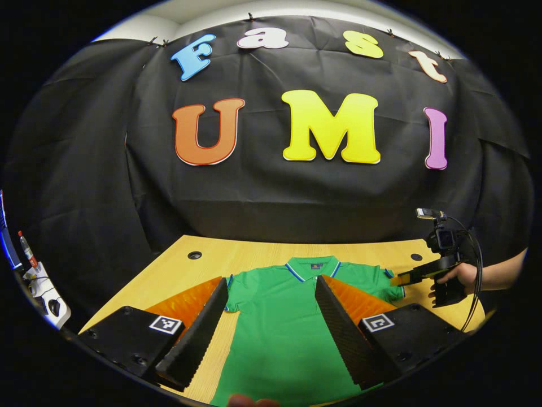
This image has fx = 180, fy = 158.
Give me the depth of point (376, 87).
450 millimeters
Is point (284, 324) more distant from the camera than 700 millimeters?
no
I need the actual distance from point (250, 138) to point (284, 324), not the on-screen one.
618 millimeters
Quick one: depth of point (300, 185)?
605 millimeters
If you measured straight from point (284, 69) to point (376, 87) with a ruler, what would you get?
350 millimeters
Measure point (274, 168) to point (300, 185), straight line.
110 millimeters
